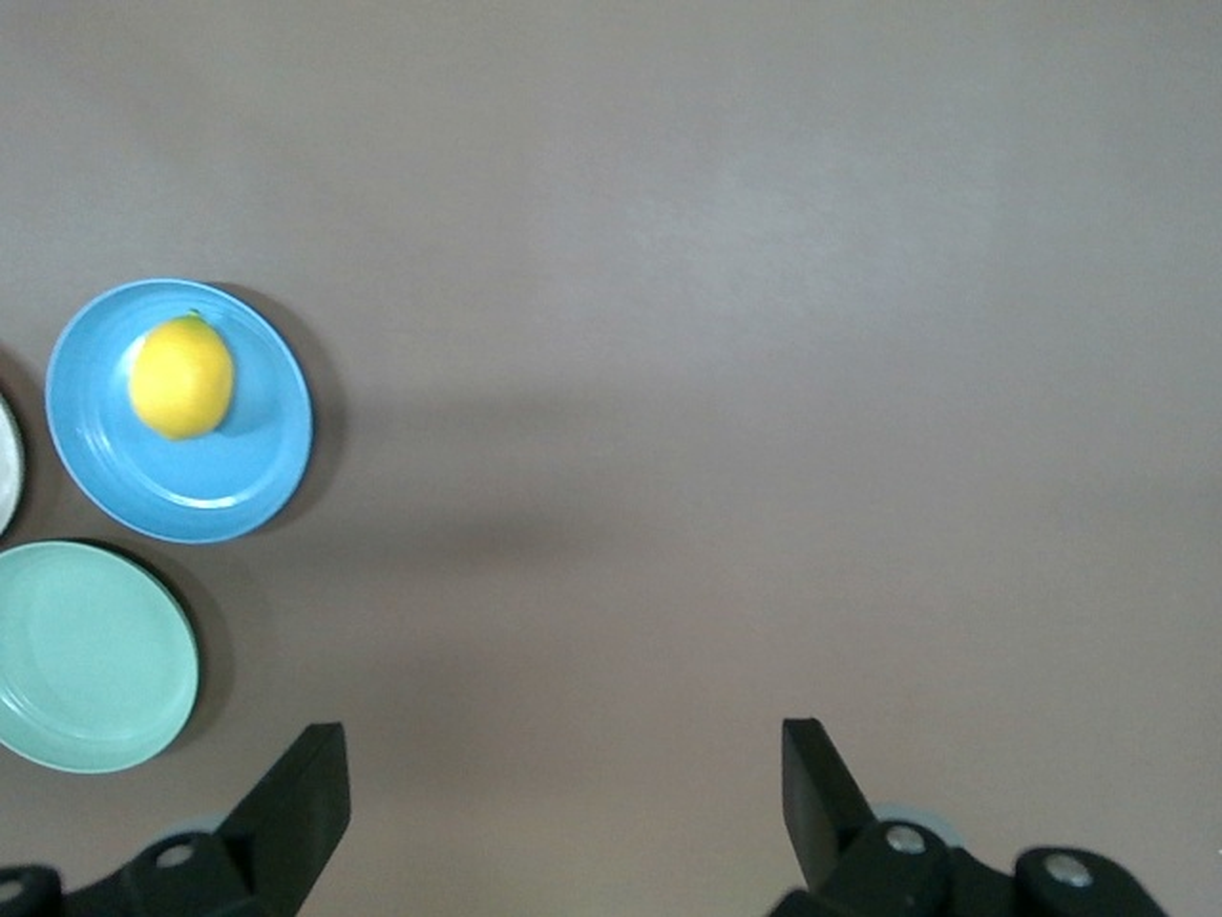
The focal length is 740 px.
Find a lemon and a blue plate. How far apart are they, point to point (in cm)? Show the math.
Lemon: pixel (180, 383), depth ≈ 49.9 cm
Blue plate: pixel (205, 488), depth ≈ 56.6 cm
Offset in the image plane ≈ 7.7 cm
Depth offset = 56.6 - 49.9 = 6.7 cm
Straight-line distance = sqrt(offset in the image plane^2 + depth offset^2) = sqrt(7.7^2 + 6.7^2) = 10.2 cm
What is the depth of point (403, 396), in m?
0.56
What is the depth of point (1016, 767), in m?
0.60
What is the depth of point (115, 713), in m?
0.60
